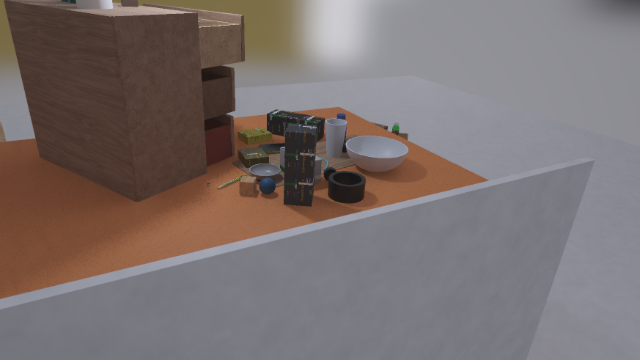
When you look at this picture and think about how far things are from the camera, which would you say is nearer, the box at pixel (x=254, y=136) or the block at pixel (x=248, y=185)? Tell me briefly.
I'd say the block.
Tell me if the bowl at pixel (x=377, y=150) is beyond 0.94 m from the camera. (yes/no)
yes
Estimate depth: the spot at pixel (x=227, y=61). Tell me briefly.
The spot at pixel (x=227, y=61) sits about 1.21 m away.
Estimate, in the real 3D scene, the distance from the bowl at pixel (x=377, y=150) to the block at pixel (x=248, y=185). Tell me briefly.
Close to 0.47 m.
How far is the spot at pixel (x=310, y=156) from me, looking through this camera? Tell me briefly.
1.04 m or so.
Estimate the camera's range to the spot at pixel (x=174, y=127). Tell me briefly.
The depth is 1.10 m.
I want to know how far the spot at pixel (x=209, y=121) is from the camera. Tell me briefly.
It's about 1.32 m away.
